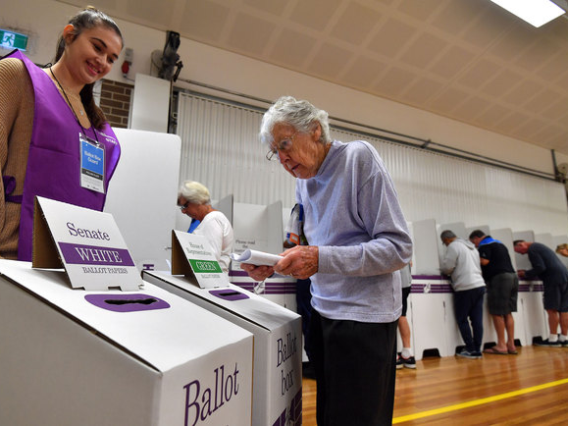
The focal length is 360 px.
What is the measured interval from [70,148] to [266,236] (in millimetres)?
3095

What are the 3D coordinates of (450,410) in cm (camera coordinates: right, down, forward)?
(92, 109, 201)

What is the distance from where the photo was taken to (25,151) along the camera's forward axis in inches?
26.5

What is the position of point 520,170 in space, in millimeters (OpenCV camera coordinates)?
(4301, -777, 6669)

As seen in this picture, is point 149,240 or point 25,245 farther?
point 149,240

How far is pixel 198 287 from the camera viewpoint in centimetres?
76

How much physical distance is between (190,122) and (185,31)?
1004 mm

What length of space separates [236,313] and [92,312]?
1.01 ft

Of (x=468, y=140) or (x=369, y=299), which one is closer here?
(x=369, y=299)

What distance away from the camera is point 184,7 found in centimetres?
362

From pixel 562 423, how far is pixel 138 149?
3065mm

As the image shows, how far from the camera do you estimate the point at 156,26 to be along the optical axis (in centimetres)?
377

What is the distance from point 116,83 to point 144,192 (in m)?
1.51

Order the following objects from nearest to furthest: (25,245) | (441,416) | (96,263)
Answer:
(96,263), (25,245), (441,416)

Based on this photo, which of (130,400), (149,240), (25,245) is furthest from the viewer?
(149,240)

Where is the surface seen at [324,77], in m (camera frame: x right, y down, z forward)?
(0.54, -1.83, 4.84)

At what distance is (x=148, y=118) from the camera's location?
344 centimetres

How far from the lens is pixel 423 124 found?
5.69 meters

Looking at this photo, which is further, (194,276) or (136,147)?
(136,147)

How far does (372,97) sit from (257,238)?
292 cm

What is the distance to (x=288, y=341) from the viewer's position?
2.49ft

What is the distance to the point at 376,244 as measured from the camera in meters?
0.78

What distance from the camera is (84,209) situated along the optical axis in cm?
57
